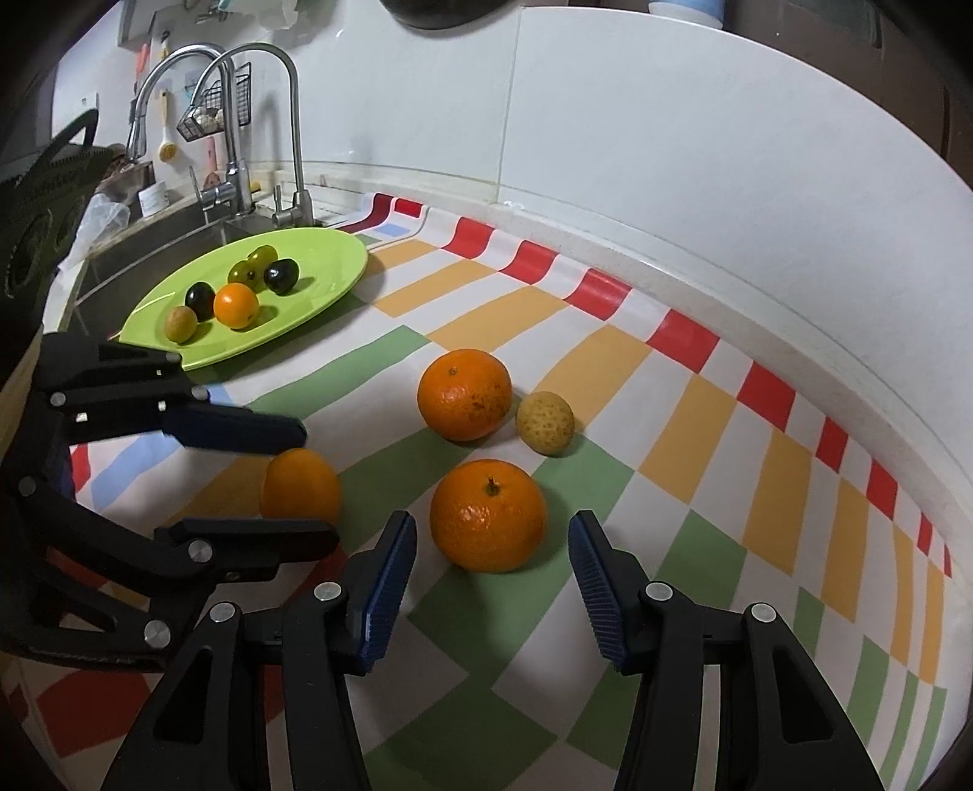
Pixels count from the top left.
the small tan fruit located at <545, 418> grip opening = 1.0 inches
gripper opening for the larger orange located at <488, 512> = 1.5 inches
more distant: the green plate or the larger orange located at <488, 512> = the green plate
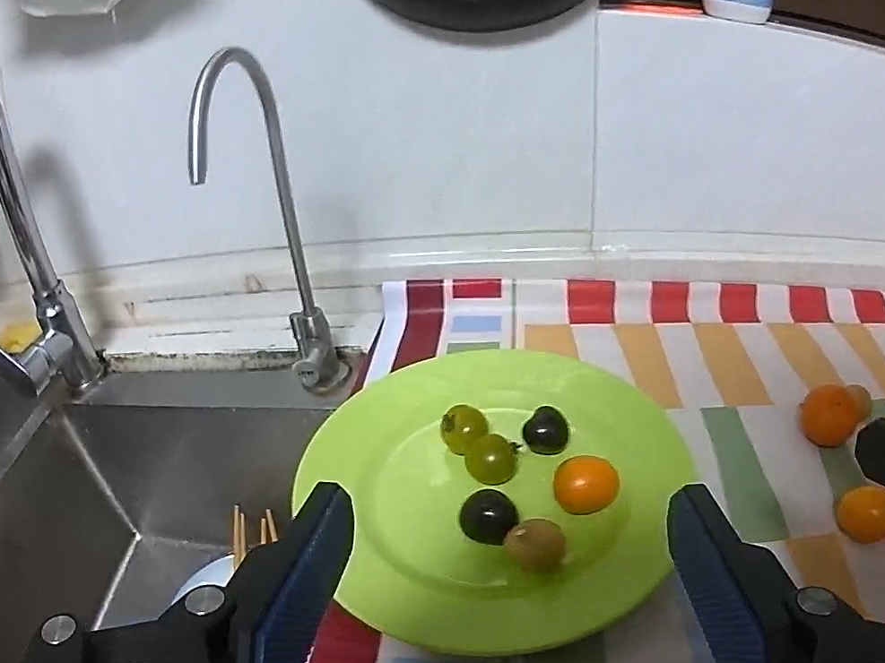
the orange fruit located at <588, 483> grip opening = 1.4 inches
